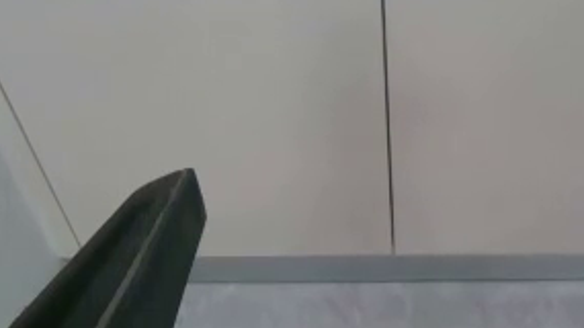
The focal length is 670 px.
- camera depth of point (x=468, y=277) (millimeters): 980
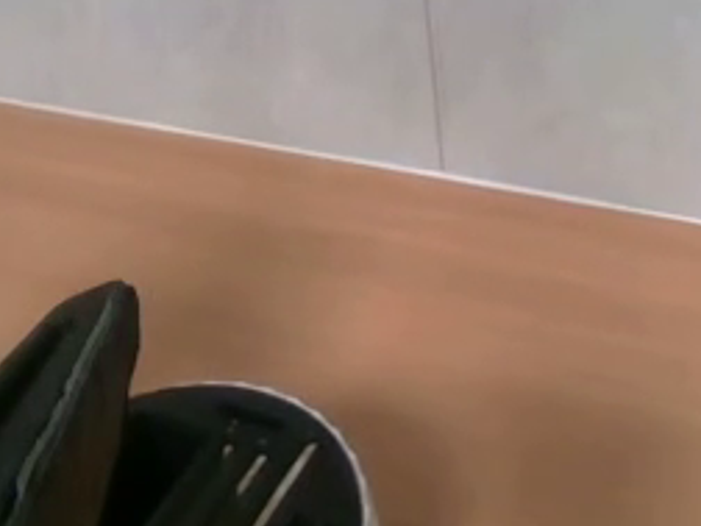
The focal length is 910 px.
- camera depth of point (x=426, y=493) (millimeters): 556
